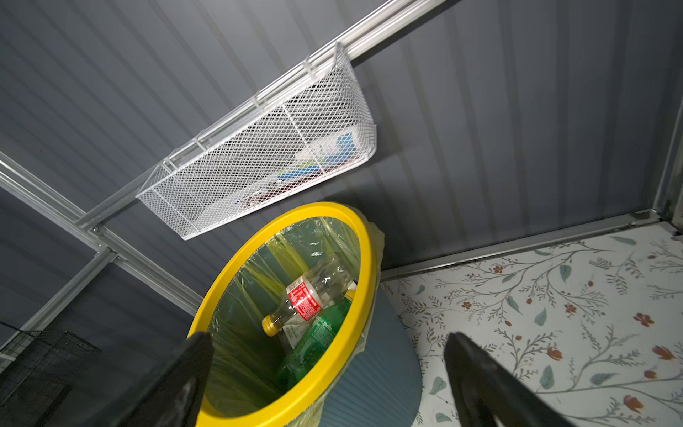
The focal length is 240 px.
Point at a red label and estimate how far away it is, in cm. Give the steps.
Location: (302, 294)
Edge pixels: (292, 283), (315, 313)
Apparent size = √((315 − 292)² + (313 − 283)²) = 38 px
Real size ≈ 5.6 cm
Distance from the camera = focal length × real size / apparent size = 240 × 5.6 / 38 = 35.4 cm
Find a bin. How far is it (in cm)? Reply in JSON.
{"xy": [361, 387], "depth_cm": 25.6}
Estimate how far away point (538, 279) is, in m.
0.42
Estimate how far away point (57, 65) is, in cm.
40.6
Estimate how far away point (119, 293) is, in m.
0.69
